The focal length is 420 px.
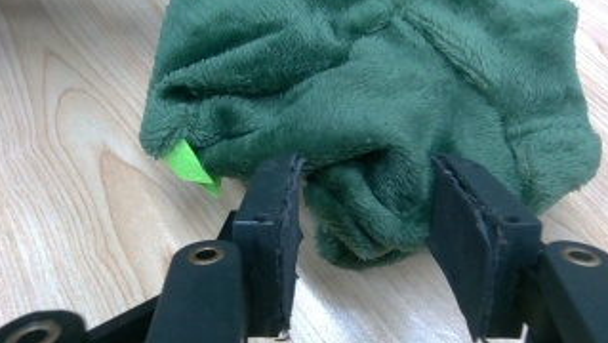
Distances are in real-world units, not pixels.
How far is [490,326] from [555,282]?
0.018m

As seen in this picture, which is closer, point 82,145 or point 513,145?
point 513,145

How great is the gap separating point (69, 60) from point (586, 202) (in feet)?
0.791

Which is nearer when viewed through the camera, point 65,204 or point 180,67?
point 180,67

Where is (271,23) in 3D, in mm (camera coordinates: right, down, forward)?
(-10, -47, 130)

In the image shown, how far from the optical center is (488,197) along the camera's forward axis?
3.03 inches

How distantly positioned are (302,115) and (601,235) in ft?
0.417

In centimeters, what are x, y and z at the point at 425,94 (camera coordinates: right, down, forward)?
(3.7, -2.4, 12.4)

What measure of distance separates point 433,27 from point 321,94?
0.154 ft

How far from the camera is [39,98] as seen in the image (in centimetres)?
19.3

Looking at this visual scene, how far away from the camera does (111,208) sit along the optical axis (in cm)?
16.5

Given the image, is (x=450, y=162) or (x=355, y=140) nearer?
(x=450, y=162)

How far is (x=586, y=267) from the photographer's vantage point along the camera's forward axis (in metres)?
0.062

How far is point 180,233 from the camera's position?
15.9cm

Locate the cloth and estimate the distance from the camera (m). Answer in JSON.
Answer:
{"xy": [376, 54], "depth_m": 0.130}

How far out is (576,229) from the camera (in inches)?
6.08

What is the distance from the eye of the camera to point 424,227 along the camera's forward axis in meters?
0.101

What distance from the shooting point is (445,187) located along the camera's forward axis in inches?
3.51

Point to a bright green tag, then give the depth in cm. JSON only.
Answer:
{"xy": [187, 164], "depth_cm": 13.3}
